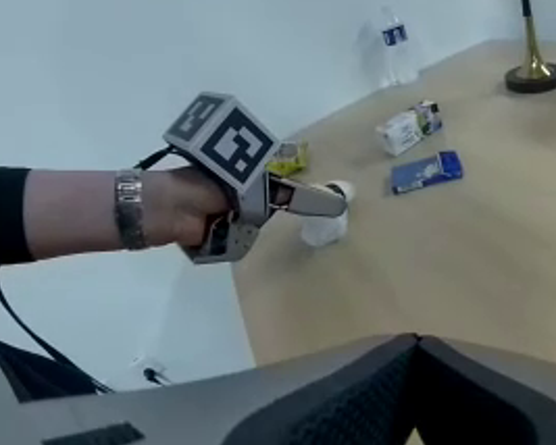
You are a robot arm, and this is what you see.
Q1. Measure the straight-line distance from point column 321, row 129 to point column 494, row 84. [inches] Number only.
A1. 17

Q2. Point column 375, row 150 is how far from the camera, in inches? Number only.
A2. 21

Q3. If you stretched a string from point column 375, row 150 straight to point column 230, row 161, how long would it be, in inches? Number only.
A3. 13

